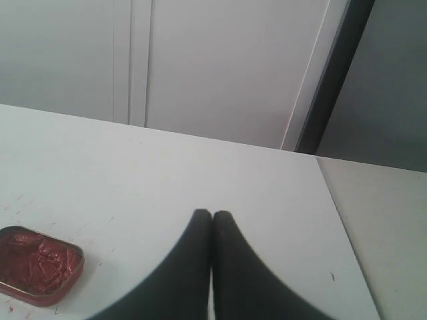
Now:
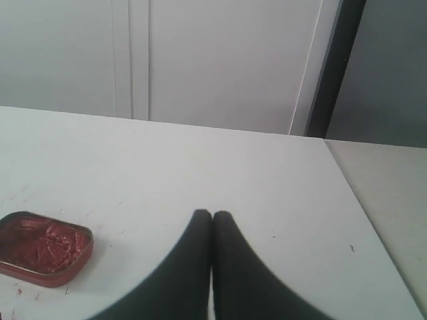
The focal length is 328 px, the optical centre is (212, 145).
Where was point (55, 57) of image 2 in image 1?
[53, 54]
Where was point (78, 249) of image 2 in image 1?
[69, 268]
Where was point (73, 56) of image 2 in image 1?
[71, 55]
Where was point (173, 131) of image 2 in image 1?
[168, 139]
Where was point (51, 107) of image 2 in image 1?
[48, 103]
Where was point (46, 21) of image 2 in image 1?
[46, 19]
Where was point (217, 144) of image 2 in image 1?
[210, 156]
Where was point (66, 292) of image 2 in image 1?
[55, 312]
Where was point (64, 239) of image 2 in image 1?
[55, 256]
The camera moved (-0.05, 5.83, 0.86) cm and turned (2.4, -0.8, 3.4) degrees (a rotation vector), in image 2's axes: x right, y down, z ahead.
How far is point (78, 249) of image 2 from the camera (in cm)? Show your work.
In image 1: (69, 268)
Lens distortion: small
Without the rotation = (69, 268) rotated by (-2.4, 0.8, -3.4) degrees = (80, 291)
Parallax in y = 291 - 249 = 42 px
Pixels from centre = 291 - 145 = 146 px
Depth = (focal length · move down - pixels from centre · move ahead) / parallax = (328 · 5.83 - 146 · 0.86) / 42 = (1912.24 - 125.56) / 42 = 1786.68 / 42 = 42.5 cm
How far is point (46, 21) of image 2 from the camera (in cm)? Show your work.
In image 1: (46, 19)
Lens distortion: small
Without the rotation = (46, 19) rotated by (-2.4, 0.8, -3.4) degrees = (47, 45)
Parallax in y = 45 - 21 = 24 px
Pixels from centre = 45 - 145 = -100 px
Depth = (focal length · move down - pixels from centre · move ahead) / parallax = (328 · 5.83 - (-100) · 0.86) / 24 = (1912.24 - (-86)) / 24 = 1998.24 / 24 = 83.3 cm
